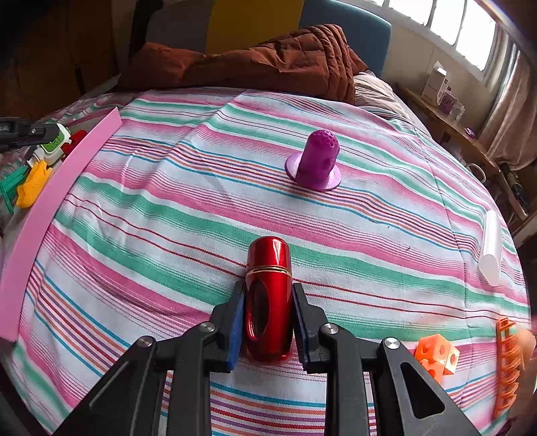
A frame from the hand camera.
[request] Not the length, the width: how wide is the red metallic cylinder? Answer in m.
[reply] Around 0.024m, I'd say.
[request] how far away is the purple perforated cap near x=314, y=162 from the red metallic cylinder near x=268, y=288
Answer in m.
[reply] The distance is about 0.122m.
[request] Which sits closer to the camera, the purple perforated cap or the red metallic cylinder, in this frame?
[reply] The red metallic cylinder is nearer the lens.
